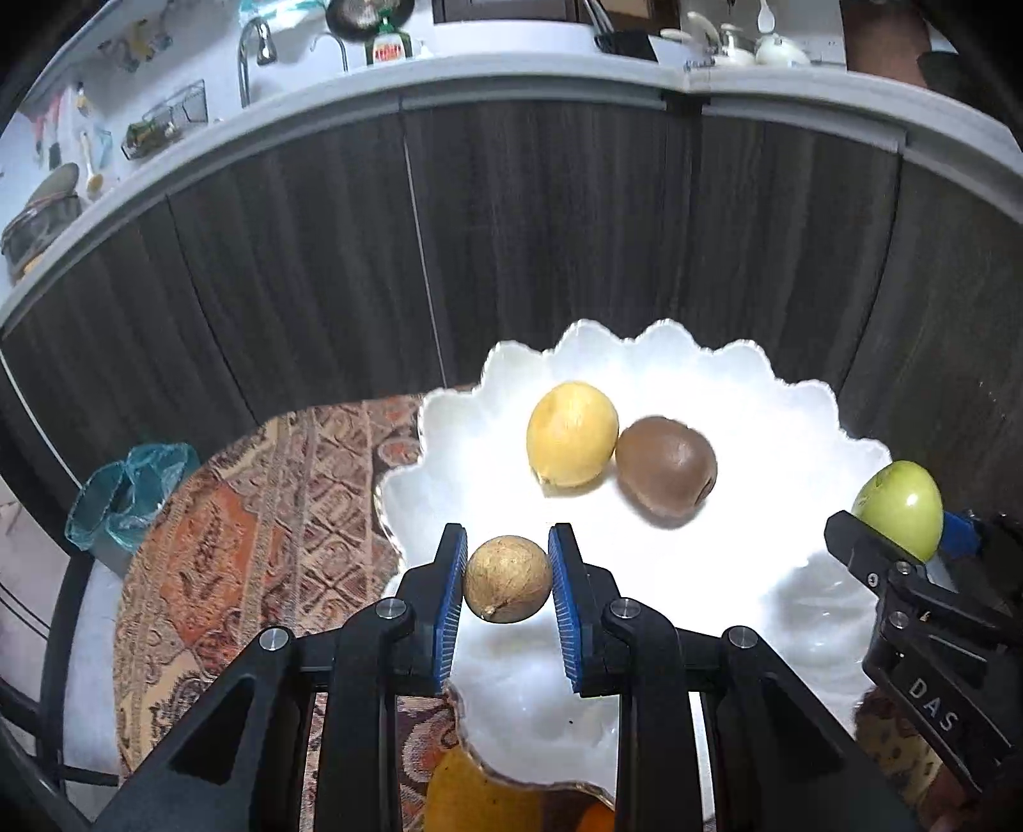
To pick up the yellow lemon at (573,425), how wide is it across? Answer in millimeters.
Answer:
50
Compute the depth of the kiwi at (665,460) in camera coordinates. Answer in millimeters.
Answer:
192
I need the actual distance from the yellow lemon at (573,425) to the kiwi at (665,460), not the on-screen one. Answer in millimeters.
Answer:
53
